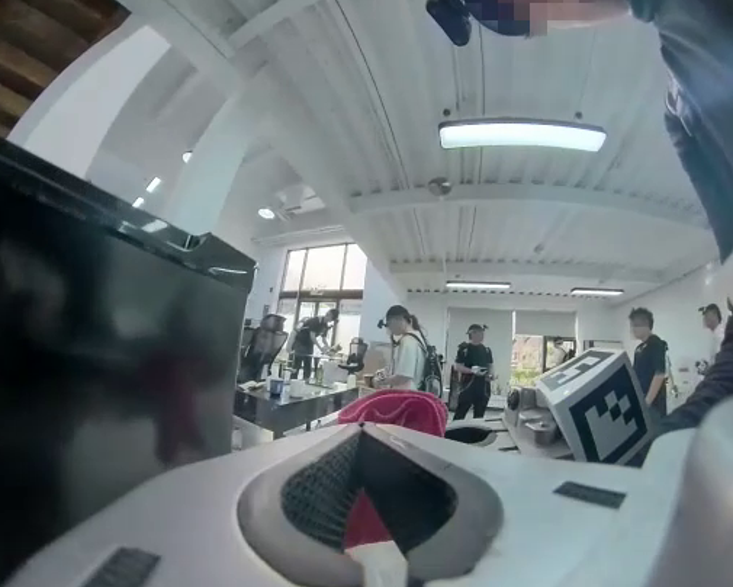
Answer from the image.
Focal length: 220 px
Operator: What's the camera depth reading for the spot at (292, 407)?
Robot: 3.4ft
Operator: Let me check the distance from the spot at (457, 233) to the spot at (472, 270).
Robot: 3.2ft
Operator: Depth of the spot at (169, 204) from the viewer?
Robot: 2.7ft
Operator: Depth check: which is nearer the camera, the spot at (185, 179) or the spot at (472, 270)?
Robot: The spot at (185, 179)
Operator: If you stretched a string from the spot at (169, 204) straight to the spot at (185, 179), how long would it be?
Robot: 0.5ft
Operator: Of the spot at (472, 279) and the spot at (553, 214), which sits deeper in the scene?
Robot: The spot at (472, 279)
